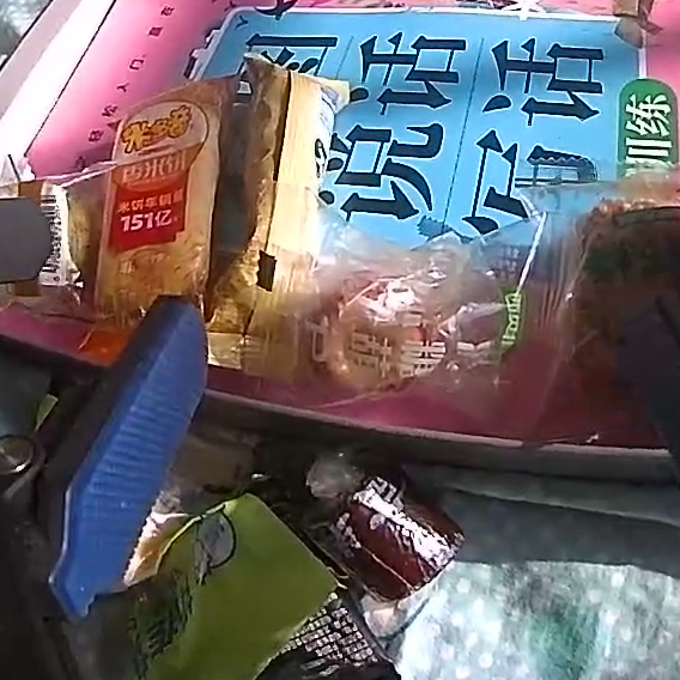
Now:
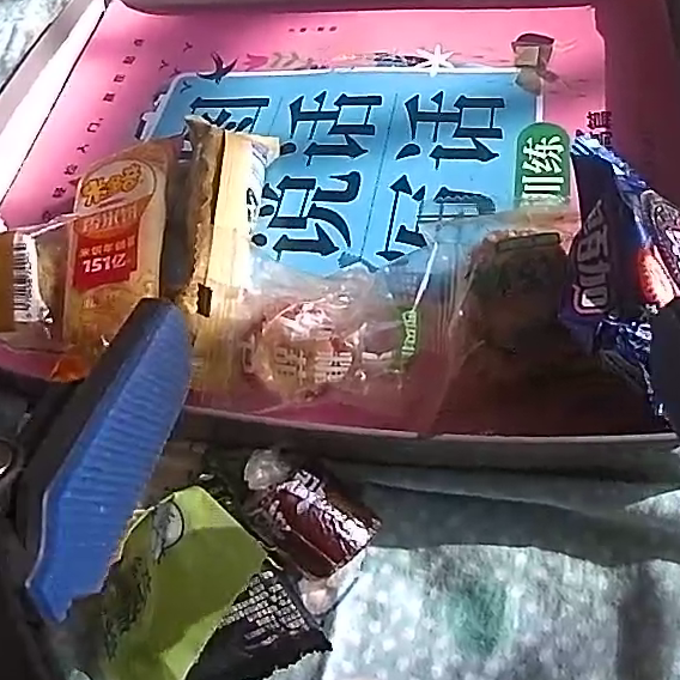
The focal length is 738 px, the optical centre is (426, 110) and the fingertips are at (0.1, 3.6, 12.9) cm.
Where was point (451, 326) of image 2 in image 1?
[560, 311]
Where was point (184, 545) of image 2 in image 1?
[235, 564]
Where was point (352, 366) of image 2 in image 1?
[445, 358]
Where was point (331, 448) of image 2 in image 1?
[409, 451]
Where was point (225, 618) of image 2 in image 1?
[280, 647]
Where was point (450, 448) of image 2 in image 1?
[551, 456]
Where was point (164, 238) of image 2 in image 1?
[217, 194]
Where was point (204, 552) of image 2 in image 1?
[258, 573]
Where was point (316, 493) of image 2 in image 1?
[393, 505]
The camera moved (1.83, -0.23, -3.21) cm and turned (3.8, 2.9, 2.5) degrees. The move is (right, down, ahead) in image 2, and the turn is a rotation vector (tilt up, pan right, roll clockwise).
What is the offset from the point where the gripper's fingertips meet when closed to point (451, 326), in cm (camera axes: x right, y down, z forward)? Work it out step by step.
Match in image 1: (560, 311)
Lens distortion: small
Corrected for the turn = (560, 311) rotated by (-3.8, -2.9, -2.5) degrees = (534, 357)
Disparity in x = 534 − 451 = 83 px
Pixels from centre = 534 − 426 = 108 px
Depth = (focal length × move right − pixels from centre × move ahead) / disparity = (738 × 1.83 − 108 × (-3.21)) / 83 = (1350.54 − (-346.68)) / 83 = 1697.22 / 83 = 20.4 cm
Right of the camera ≈ 0.7 cm
Down from the camera ≈ 6.2 cm
From the fingertips = (right, down, depth) − fingertips = (0.7, 6.2, 20.4) − (0.1, 3.6, 12.9) = (0.6, 2.6, 7.5) cm
Between the fingers? no
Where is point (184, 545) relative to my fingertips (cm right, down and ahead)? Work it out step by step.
Match in image 1: (235, 564)
Lens distortion: large, but it has little effect on this depth
Corrected for the turn = (235, 564) rotated by (-3.8, -2.9, -2.5) degrees = (207, 651)
Disparity in y = 651 − 545 = 106 px
Pixels from centre = 651 − 110 = 541 px
Depth = (focal length × move down − pixels from centre × move ahead) / disparity = (738 × (-0.23) − 541 × (-3.21)) / 106 = (-169.74 − (-1736.61)) / 106 = 1566.87 / 106 = 14.8 cm
Right of the camera ≈ -5.8 cm
Down from the camera ≈ 10.5 cm
From the fingertips = (right, down, depth) − fingertips = (-5.8, 10.5, 14.8) − (0.1, 3.6, 12.9) = (-5.9, 6.9, 1.9) cm
Between the fingers? no
